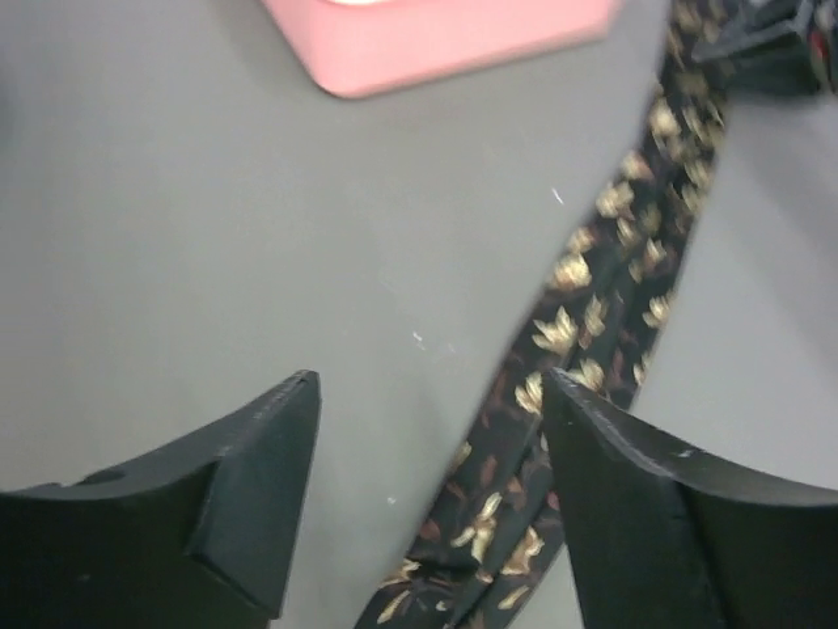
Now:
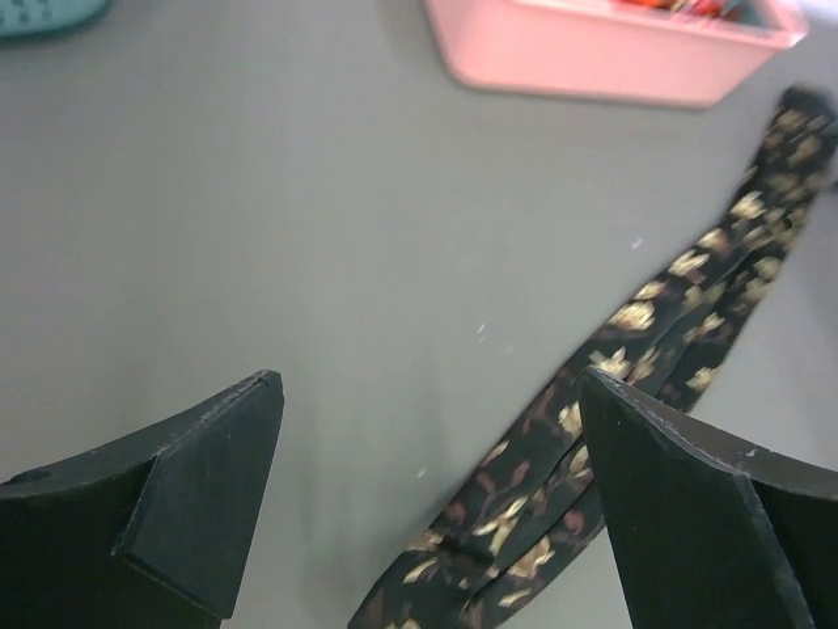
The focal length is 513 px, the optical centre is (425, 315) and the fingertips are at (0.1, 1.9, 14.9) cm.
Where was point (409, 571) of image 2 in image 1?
[381, 611]
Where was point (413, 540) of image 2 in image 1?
[388, 575]
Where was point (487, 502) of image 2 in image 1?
[461, 511]
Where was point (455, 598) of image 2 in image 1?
[436, 622]
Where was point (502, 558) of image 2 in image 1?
[490, 562]
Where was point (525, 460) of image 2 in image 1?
[492, 456]
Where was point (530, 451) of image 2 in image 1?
[495, 445]
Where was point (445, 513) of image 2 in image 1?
[421, 534]
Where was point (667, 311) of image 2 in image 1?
[604, 259]
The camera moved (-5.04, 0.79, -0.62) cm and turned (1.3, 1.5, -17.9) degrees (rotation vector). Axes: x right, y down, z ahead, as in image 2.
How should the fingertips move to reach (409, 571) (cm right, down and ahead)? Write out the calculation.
Match in image 1: (381, 611)
Lens distortion: small
With the camera's turn undone = (381, 611) rotated by (-1.3, -1.5, 17.9) degrees = (275, 597)
Shift in x = 275 - 409 = -134 px
Pixels from centre = 275 - 425 = -150 px
Depth = (focal length × move right - pixels from centre × move ahead) / shift = (513 × (-5.04) - (-150) × (-0.62)) / (-134) = (-2585.52 - 93) / (-134) = -2678.52 / (-134) = 20.0 cm
Right of the camera = (x - centre x) × depth / focal length = (409 - 425) × 20.0 / 513 = -0.6 cm
Down from the camera = (y - centre y) × depth / focal length = (571 - 315) × 20.0 / 513 = 10.0 cm
Offset = (right, down, depth) - fingertips = (-0.6, 10.0, 20.0) - (0.1, 1.9, 14.9) = (-0.7, 8.1, 5.1) cm
Would closing now pinch that exact spot? no
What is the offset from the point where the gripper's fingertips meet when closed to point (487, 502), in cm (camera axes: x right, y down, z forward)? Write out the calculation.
Match in image 1: (461, 511)
Lens distortion: small
With the camera's turn undone = (461, 511) rotated by (-1.3, -1.5, 17.9) degrees = (384, 524)
Shift in x = 384 - 487 = -103 px
Pixels from centre = 384 - 425 = -41 px
Depth = (focal length × move right - pixels from centre × move ahead) / shift = (513 × (-5.04) - (-41) × (-0.62)) / (-103) = (-2585.52 - 25.42) / (-103) = -2610.94 / (-103) = 25.3 cm
Right of the camera = (x - centre x) × depth / focal length = (487 - 425) × 25.3 / 513 = 3.1 cm
Down from the camera = (y - centre y) × depth / focal length = (502 - 315) × 25.3 / 513 = 9.2 cm
Offset = (right, down, depth) - fingertips = (3.1, 9.2, 25.3) - (0.1, 1.9, 14.9) = (3.0, 7.3, 10.4) cm
Would closing now pinch that exact spot? no
